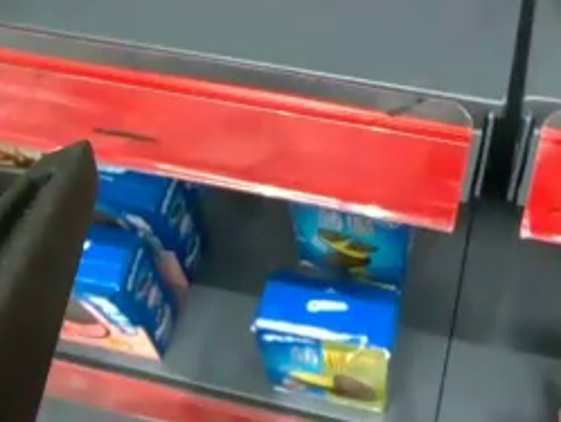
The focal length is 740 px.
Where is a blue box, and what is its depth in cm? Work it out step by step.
Position in the image: (323, 328)
Endpoints: (253, 326), (390, 350)
Apparent span = sqrt((390 - 253)^2 + (350 - 326)^2) = 139 px
Actual span: about 9.7 cm
Depth = focal length * actual span / apparent span = 740 * 9.7 / 139 = 51.6 cm
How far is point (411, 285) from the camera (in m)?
0.67
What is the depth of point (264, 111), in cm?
26.9
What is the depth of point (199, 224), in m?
0.66
